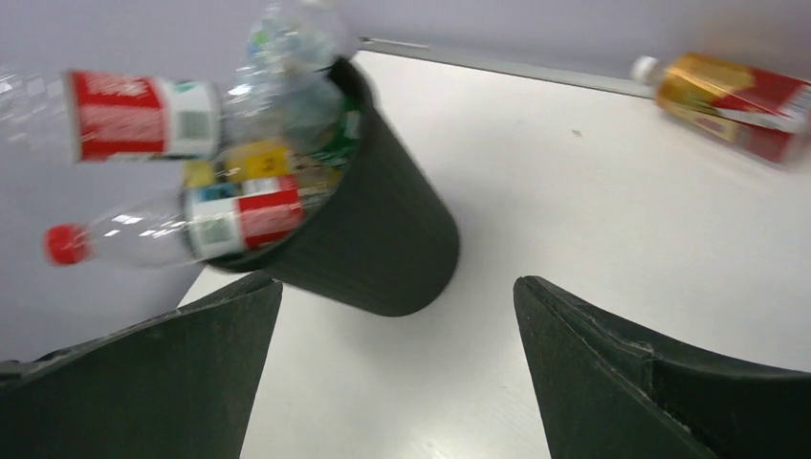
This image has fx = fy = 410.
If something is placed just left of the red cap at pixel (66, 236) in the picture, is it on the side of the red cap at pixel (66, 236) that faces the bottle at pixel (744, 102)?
no
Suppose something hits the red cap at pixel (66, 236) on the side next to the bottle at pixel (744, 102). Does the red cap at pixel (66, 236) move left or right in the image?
left
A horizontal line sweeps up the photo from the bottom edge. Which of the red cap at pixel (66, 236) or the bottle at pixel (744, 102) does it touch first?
the red cap
